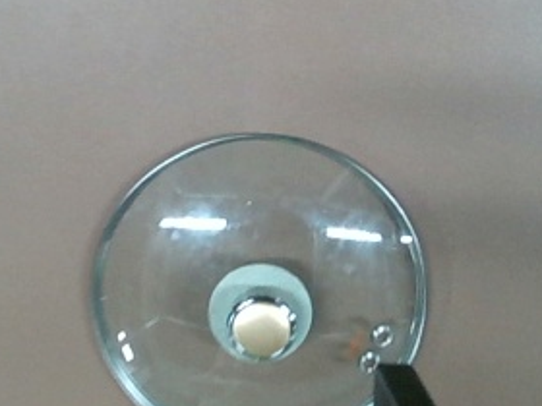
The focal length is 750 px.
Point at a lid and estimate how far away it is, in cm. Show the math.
Location: (262, 277)
Edge pixels: (93, 291), (424, 291)
Size in the image = 424 − 93 = 331 px
Real size ≈ 24.0 cm
Distance = focal length × real size / size in the image = 750 × 24.0 / 331 = 54.4 cm
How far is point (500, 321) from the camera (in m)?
0.540
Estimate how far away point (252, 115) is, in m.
0.531
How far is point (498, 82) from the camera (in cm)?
52.0
